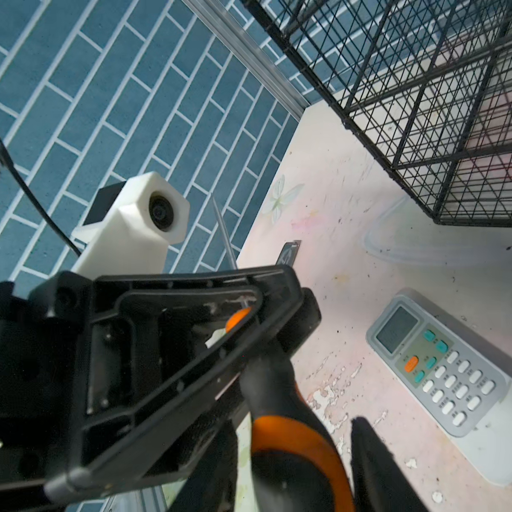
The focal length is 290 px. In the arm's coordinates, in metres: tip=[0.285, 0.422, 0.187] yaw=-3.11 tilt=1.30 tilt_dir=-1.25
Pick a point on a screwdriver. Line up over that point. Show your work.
Screwdriver: at (296, 446)
Going straight down, the gripper lands at: (478, 478)
Gap right in the picture ≈ 0.021 m (measured in the arm's xy plane; from this camera angle, the point appears left of the landing spot)
Gap up in the picture ≈ -0.009 m (measured in the arm's xy plane; from this camera angle, the point appears above the landing spot)
Picture right, in the arm's axes = (cos(yaw), sin(yaw)) = (cos(-3.11), sin(-3.11)) = (-1.000, -0.032)
Picture up, in the arm's axes = (-sin(yaw), cos(yaw)) = (0.032, -1.000)
Move = gap right × picture right + gap up × picture up = 0.021 × (-1.000, -0.032) + (-0.009) × (0.032, -1.000) = (-0.021, 0.008) m
Target = tip + move = (0.285, 0.422) + (-0.021, 0.008) = (0.264, 0.430) m
Length of the move = √((-0.021)² + 0.008²) = 0.022 m
Lined up before moving (within 0.02 m)? 0.022 ≥ 0.02, so no
